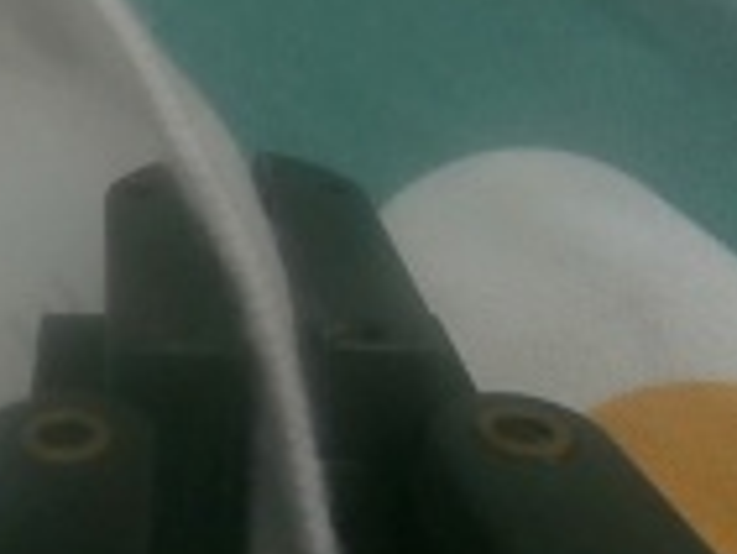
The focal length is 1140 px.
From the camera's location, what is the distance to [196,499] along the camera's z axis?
0.08 m

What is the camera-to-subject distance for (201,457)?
7.9 cm

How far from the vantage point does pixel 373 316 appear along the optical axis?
83mm

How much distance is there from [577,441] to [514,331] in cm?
9.4

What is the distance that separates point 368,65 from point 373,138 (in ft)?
0.04

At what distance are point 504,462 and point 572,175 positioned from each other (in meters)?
0.11

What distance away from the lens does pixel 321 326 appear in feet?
0.27

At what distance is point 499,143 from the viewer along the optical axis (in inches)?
7.10

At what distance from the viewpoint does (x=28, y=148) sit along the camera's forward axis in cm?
15.3

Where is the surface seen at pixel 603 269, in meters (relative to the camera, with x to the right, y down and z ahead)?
(0.032, -0.001, 0.173)

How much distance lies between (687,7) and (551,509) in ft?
0.45

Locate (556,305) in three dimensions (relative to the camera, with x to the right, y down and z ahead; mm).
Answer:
(25, 4, 171)

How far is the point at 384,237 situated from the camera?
0.314ft

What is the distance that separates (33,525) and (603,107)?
138mm

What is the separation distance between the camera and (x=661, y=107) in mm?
184

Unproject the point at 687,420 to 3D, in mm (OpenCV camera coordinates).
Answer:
(40, 18, 160)

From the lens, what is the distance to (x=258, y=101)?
0.589 feet

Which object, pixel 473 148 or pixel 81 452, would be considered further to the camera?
pixel 473 148

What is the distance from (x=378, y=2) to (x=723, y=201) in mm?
60

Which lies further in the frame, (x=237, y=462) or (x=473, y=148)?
(x=473, y=148)
